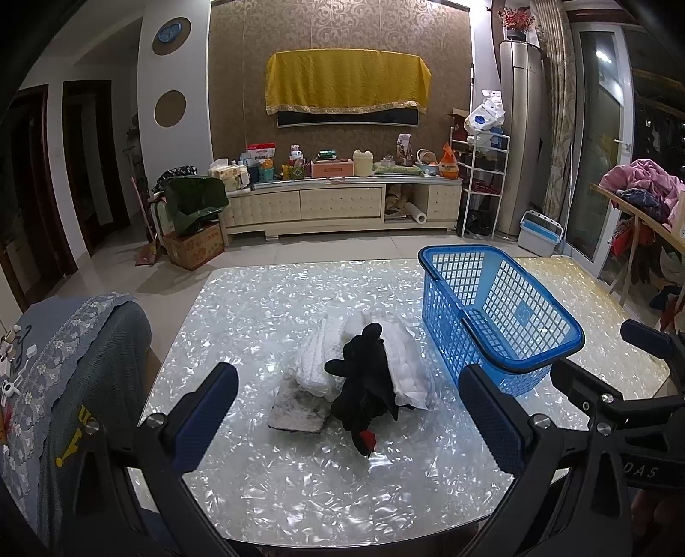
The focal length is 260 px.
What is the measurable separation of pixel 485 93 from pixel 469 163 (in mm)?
634

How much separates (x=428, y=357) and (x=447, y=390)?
0.069 metres

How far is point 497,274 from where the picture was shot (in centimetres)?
42.9

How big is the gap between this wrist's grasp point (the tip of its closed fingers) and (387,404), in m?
0.200

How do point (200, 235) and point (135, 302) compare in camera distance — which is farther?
point (200, 235)

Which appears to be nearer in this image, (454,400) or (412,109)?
(454,400)

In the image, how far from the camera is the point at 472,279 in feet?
1.490

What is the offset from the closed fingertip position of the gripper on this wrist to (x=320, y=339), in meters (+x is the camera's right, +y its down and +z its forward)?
(-0.036, 0.040, 0.239)

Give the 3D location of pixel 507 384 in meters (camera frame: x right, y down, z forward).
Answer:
(0.190, 0.115, 0.253)

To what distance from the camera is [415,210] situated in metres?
1.835

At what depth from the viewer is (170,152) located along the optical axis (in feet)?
5.022

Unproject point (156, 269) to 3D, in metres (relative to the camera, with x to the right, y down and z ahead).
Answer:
(-1.337, -0.128, 1.492)

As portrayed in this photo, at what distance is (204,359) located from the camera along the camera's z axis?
0.387 m

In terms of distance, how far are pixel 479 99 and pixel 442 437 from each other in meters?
2.263

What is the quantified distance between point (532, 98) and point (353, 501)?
2.367 metres

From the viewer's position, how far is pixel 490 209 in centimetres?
184.4

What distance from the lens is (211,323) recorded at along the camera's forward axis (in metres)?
0.461

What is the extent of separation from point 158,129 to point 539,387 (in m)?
2.549

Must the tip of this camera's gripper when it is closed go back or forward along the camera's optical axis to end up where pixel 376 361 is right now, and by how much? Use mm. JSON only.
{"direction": "forward", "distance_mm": 189}

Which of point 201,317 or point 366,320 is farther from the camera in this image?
point 201,317

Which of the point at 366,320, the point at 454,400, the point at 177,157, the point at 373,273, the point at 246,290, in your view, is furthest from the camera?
the point at 177,157

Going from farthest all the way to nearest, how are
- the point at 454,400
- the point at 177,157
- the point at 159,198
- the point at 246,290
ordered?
1. the point at 177,157
2. the point at 159,198
3. the point at 246,290
4. the point at 454,400

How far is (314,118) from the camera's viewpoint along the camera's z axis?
1560 mm

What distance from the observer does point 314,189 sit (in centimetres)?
158.7

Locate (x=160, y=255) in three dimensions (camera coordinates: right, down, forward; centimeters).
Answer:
(-139.8, -24.3, 160.6)

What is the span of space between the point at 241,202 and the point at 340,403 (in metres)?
1.606

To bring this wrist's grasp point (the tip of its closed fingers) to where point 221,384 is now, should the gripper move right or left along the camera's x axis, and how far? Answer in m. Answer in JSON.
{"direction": "left", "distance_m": 0.049}
